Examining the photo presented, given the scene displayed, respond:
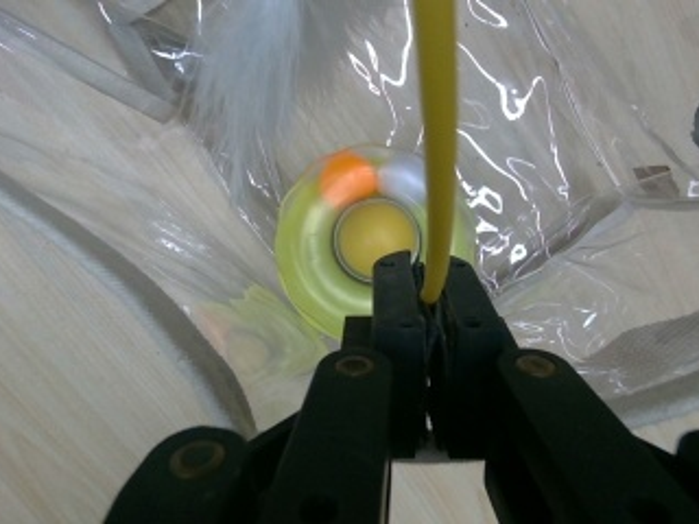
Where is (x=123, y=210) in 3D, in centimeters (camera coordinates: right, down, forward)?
(-12.2, -2.8, 26.3)

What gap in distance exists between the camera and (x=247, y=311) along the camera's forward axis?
0.274 meters

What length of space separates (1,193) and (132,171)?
0.068 meters

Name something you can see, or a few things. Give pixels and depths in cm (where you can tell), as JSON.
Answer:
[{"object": "round toy", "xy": [352, 247]}, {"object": "bag", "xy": [614, 132], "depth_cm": 27.2}, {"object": "blurred white feathery tuft", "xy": [243, 75], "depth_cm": 25.5}, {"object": "thin yellow rod", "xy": [435, 132]}]

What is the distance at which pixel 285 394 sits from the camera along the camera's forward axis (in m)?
0.282

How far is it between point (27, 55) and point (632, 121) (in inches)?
13.16

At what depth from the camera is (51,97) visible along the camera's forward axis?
25.4 centimetres

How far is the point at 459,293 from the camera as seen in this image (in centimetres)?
9.3

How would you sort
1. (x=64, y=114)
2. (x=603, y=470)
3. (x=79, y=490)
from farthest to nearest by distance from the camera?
(x=79, y=490) → (x=64, y=114) → (x=603, y=470)

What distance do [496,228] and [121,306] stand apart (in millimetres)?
217

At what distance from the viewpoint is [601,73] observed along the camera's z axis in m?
0.267

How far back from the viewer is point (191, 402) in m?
0.280

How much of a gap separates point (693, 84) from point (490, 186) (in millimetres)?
140

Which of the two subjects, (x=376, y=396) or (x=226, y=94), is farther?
(x=226, y=94)

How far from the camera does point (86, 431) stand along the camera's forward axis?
279 millimetres

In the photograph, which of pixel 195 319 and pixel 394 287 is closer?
pixel 394 287

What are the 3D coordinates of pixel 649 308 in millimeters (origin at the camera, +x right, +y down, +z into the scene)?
(190, 30, 289)

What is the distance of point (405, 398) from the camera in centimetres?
8.3
